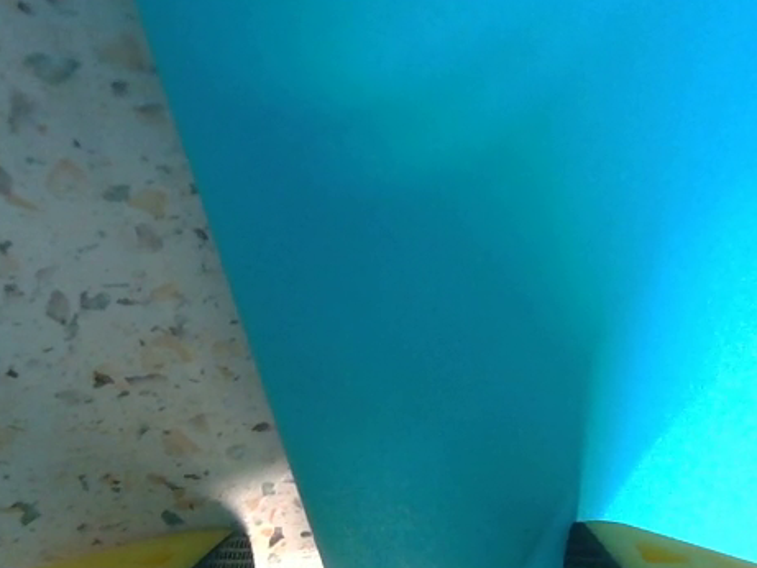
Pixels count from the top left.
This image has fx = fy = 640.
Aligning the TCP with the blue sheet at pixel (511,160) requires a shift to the right.
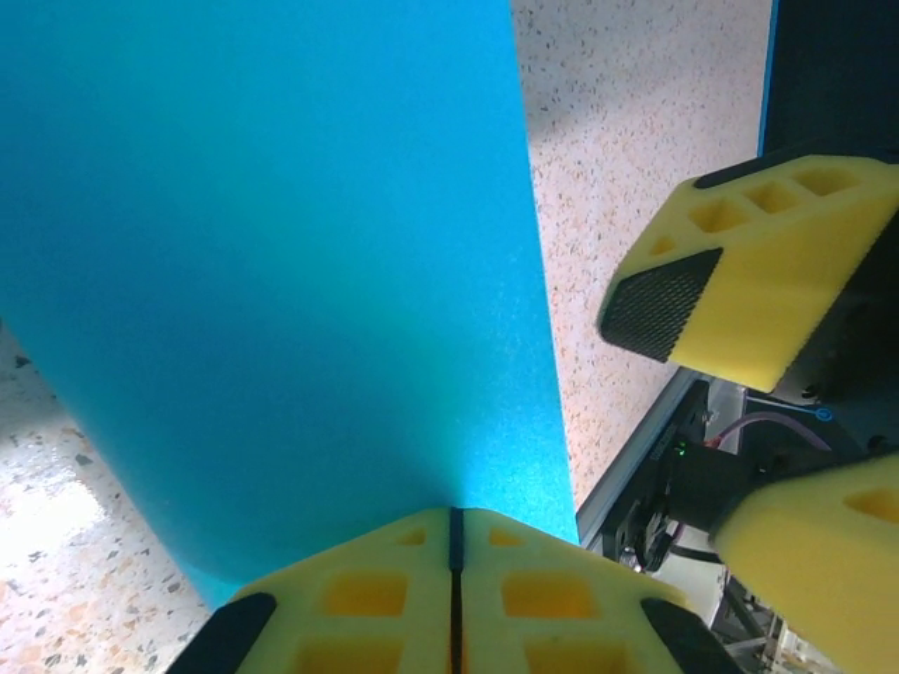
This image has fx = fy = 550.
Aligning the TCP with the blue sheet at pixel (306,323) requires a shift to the left.
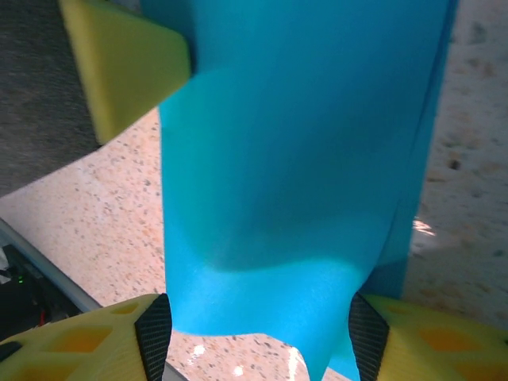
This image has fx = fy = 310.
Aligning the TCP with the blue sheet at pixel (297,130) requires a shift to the right.
